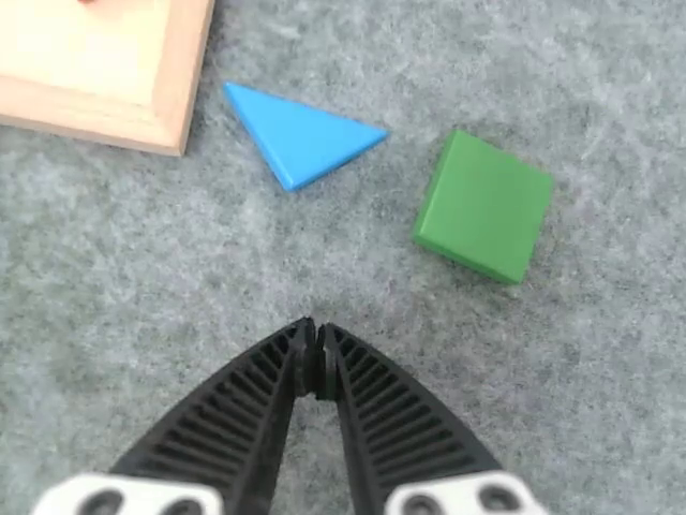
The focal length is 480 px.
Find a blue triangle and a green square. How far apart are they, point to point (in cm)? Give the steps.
Blue triangle: pixel (303, 142), depth ~ 13.6 cm
Green square: pixel (487, 201), depth ~ 14.3 cm
Gap across the image ~ 5.6 cm
Depth gap = 14.3 - 13.6 = 0.7 cm
Total distance = sqrt(gap across the image**2 + depth gap**2) = sqrt(5.6**2 + 0.7**2) = 5.6 cm
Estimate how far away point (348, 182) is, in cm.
14.6
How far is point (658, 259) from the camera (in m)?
0.16
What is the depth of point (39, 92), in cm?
12.4
